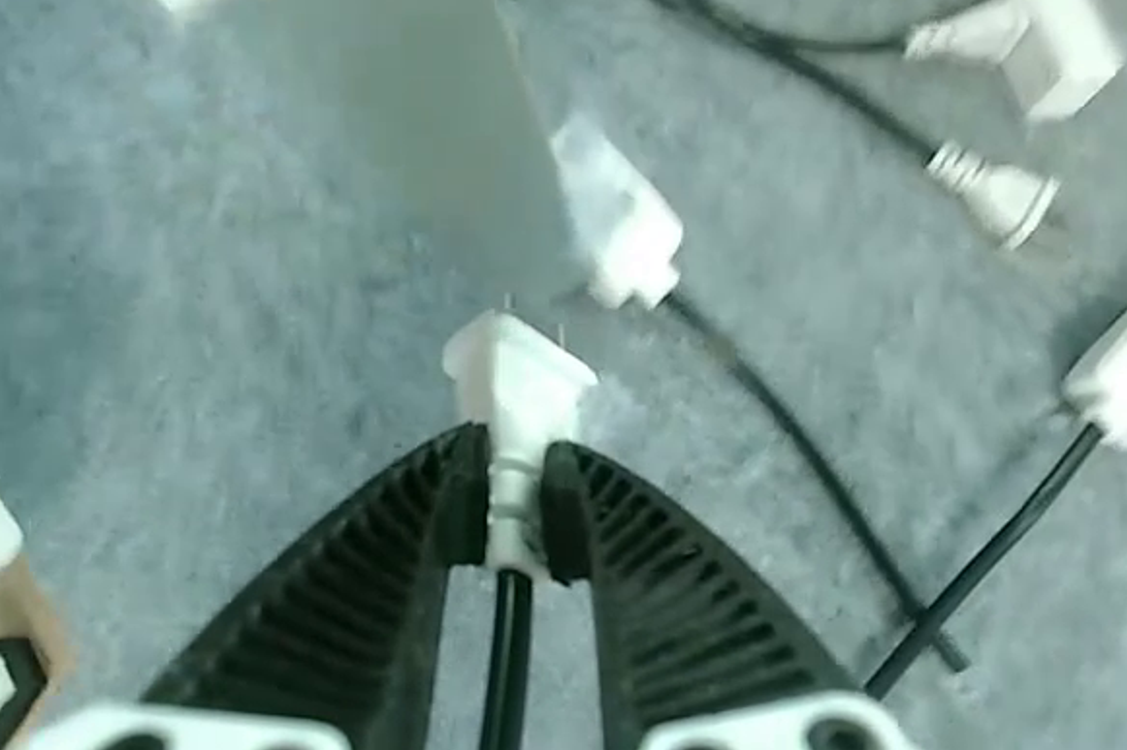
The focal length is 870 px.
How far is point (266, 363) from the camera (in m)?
0.241
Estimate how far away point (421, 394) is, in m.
0.243
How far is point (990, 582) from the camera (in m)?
0.244
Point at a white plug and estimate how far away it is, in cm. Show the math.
Pixel: (1042, 30)
Edges: (984, 3), (1062, 116)
Span in the image = √((1062 − 984)² + (116 − 3)²) = 137 px
Physical span ≈ 4.8 cm
Depth = focal length × physical span ÷ span in the image = 870 × 4.8 ÷ 137 = 30.5 cm
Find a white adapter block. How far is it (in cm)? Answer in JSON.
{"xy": [1124, 384], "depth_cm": 25.2}
